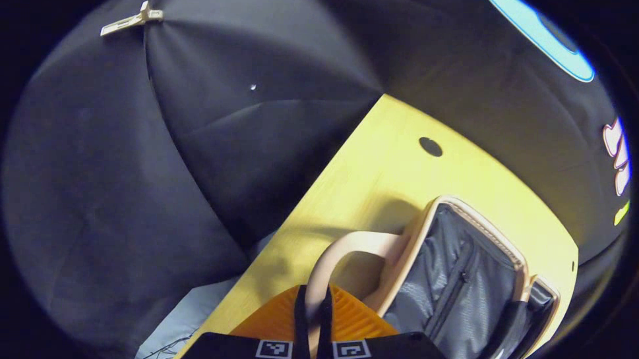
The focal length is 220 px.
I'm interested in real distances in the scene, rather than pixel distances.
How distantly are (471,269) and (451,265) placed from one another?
0.03 meters

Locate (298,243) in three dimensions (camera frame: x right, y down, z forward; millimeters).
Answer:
(-23, 79, 219)

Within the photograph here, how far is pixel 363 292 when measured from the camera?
189mm

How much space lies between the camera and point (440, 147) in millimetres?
376

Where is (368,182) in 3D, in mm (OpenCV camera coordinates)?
(69, 4, 291)

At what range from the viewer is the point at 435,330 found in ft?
0.47

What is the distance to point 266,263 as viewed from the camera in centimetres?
19.7

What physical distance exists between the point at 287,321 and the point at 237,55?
1.362 ft

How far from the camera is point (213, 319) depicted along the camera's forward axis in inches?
5.69

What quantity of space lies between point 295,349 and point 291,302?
4.6 centimetres

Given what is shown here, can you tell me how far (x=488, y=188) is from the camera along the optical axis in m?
0.33

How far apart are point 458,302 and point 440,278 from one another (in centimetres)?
4.7

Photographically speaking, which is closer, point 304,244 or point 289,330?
point 289,330

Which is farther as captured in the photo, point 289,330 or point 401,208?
point 401,208

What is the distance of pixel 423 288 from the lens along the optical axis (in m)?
0.17

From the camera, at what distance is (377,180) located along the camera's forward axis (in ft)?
0.97

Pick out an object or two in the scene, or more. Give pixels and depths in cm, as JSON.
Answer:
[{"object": "suitcase", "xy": [460, 266], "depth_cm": 19.1}]

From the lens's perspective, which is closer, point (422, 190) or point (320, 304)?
point (320, 304)
